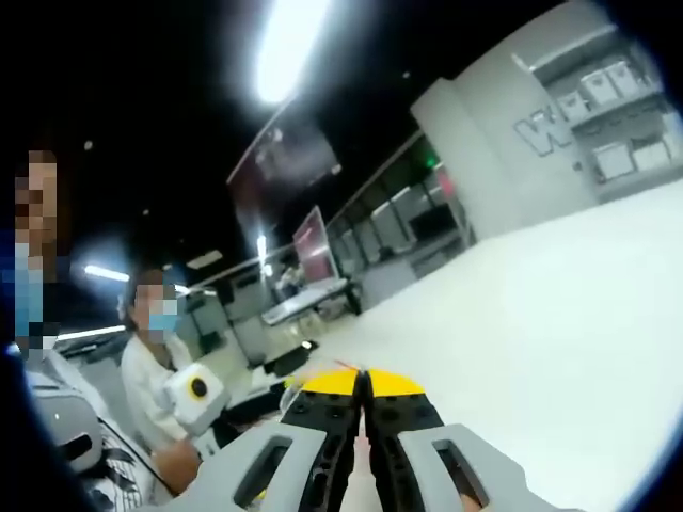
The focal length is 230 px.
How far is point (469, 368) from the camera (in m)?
0.249
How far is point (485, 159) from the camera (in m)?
2.189
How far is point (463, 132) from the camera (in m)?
2.235
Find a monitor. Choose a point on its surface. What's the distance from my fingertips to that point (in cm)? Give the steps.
Where the fingertips would meet: at (373, 357), depth ~ 12.8 cm
Monitor: at (312, 244), depth ~ 76.8 cm
Ahead = object depth - fingertip depth = 76.8 - 12.8 = 64.0 cm
Right of the fingertips ~ -15.9 cm
Down from the fingertips ~ -12.4 cm
Straight-line distance = sqrt(ahead**2 + right**2 + down**2) = sqrt(64.0**2 + (-15.9)**2 + (-12.4)**2) = 67.1 cm
